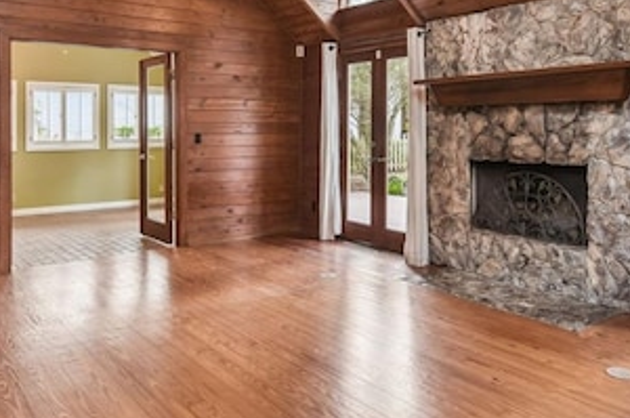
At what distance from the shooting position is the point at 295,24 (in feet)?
23.1

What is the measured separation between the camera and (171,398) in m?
3.27

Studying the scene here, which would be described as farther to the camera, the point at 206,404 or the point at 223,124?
the point at 223,124

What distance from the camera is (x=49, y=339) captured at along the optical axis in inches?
162

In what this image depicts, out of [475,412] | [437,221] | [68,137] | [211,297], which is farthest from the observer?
[68,137]

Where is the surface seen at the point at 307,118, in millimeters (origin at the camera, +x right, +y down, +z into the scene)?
(-86, -1142, 7495)

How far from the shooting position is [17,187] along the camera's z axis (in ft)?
29.9

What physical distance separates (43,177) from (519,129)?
7.18 meters

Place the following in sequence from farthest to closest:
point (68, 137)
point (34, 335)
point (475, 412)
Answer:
point (68, 137)
point (34, 335)
point (475, 412)

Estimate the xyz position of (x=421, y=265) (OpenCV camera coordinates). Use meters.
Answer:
(1.03, 0.52, 5.99)

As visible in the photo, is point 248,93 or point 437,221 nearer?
point 437,221

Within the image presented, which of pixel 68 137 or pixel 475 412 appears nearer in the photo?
pixel 475 412

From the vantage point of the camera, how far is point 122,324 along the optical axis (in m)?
4.38

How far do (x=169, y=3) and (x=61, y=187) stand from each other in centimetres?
429

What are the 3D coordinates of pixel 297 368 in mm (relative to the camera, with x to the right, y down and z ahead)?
(-94, 877, 3609)

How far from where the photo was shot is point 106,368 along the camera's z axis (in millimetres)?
3632

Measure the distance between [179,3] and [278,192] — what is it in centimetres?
252

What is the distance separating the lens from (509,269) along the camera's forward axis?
17.5 ft

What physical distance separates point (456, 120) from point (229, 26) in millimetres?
2909

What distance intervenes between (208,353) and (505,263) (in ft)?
9.12

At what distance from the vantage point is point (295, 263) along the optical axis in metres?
6.14

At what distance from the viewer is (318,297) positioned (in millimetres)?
4992

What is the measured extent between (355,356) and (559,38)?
2900 mm
